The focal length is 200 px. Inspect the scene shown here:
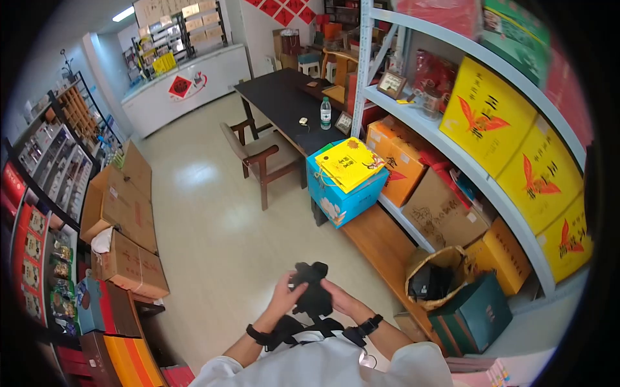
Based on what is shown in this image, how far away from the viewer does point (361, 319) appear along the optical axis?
1.333ft

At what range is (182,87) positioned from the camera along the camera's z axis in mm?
2449

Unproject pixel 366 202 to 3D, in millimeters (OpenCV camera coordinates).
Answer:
(385, 58, 1056)

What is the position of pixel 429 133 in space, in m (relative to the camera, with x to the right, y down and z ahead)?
(0.542, -0.241, 0.654)

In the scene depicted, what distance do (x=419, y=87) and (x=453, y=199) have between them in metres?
0.545

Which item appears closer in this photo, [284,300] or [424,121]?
[284,300]

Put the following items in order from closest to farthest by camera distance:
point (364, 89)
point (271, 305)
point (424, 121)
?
point (271, 305) → point (424, 121) → point (364, 89)

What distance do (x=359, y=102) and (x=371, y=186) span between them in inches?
17.12

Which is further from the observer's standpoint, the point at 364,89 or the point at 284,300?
the point at 364,89

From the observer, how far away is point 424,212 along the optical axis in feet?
2.887

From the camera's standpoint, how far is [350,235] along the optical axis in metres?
1.180

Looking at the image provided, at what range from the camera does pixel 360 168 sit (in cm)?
89.6

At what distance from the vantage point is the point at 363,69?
753mm

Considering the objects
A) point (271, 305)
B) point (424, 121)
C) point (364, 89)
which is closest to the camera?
point (271, 305)

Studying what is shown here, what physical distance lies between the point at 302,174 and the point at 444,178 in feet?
4.103

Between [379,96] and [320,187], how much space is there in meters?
0.563

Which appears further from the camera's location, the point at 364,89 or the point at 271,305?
the point at 364,89

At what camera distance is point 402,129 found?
0.937 metres

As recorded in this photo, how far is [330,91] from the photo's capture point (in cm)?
141.6

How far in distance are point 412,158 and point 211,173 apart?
202.5cm

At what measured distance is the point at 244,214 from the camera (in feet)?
5.647

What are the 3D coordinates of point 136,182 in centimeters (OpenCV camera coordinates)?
(-168.1, -9.4, 158.1)

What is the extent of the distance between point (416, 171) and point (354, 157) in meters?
0.319
